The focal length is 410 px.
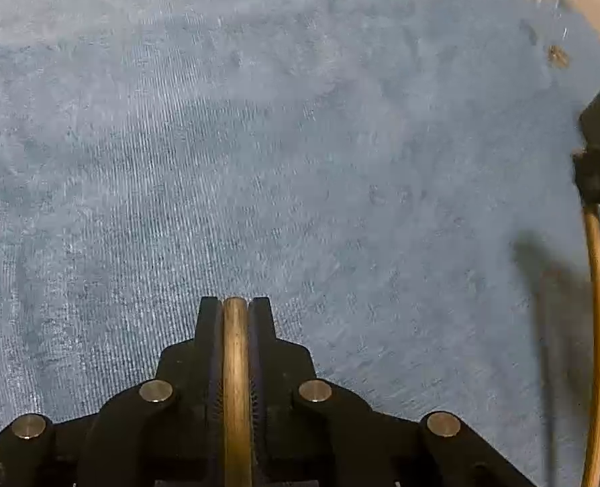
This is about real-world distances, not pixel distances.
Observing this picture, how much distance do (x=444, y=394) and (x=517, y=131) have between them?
0.518ft

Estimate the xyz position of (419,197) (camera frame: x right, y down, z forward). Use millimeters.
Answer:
(52, -19, 171)

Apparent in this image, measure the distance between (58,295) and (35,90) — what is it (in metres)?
0.10

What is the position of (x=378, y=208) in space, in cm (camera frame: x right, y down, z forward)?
(3.1, -1.4, 16.3)

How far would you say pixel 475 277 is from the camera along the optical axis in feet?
0.53

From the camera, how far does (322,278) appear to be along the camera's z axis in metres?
0.14

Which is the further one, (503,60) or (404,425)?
(503,60)

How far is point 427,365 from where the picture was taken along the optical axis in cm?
14.1

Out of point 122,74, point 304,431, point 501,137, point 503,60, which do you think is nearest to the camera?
point 304,431

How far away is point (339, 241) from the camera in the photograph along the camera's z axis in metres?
0.15

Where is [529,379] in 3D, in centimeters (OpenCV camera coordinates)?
(9.9, 5.9, 14.8)

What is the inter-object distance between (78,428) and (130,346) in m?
0.05

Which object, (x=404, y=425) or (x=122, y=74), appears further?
(x=122, y=74)

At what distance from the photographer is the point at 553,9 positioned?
1.124 feet

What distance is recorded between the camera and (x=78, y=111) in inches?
5.87

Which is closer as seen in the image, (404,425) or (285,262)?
(404,425)

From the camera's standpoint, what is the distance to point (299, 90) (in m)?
0.18

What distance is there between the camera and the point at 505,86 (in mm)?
230

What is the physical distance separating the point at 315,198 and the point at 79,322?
0.316 feet

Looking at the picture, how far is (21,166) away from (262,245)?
0.10 metres

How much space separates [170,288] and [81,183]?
0.05 metres

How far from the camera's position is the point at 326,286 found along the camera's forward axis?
14.4 cm

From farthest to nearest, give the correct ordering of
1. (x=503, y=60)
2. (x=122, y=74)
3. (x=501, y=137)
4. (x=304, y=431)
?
(x=503, y=60) > (x=501, y=137) > (x=122, y=74) > (x=304, y=431)
